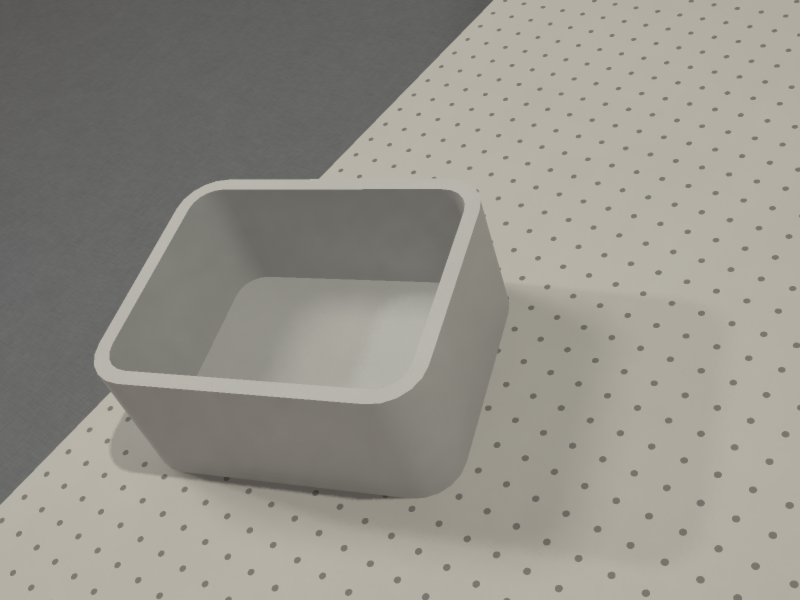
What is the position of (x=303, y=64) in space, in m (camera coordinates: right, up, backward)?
(-0.166, 0.404, -1.806)

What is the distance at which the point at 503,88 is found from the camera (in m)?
0.395

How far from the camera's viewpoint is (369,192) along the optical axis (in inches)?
12.15

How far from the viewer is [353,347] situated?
0.322 m

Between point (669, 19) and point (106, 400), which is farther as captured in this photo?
point (669, 19)

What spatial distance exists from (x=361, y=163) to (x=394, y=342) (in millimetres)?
94

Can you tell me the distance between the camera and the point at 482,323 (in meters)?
0.295

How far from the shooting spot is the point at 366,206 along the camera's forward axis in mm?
314

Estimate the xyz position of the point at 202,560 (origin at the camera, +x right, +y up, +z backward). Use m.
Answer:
(-0.054, -0.071, -0.288)

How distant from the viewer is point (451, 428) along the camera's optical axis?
27.4 cm

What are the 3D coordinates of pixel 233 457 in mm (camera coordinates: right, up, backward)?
(-47, -44, -294)

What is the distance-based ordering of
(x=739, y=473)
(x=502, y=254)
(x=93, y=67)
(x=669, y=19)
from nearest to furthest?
1. (x=739, y=473)
2. (x=502, y=254)
3. (x=669, y=19)
4. (x=93, y=67)

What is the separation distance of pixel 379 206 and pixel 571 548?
114 mm

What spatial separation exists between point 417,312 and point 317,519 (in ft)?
0.240

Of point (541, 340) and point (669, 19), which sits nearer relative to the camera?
point (541, 340)

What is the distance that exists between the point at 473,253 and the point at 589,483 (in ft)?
0.223

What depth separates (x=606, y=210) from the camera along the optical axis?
1.108ft

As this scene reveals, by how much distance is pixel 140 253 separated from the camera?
5.165 feet

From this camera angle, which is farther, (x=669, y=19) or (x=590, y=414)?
(x=669, y=19)

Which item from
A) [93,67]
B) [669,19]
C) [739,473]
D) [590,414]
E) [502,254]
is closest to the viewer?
[739,473]

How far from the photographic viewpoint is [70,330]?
4.915 ft

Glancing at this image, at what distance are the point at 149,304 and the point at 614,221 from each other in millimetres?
146

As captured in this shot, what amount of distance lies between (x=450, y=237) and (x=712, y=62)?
0.131m
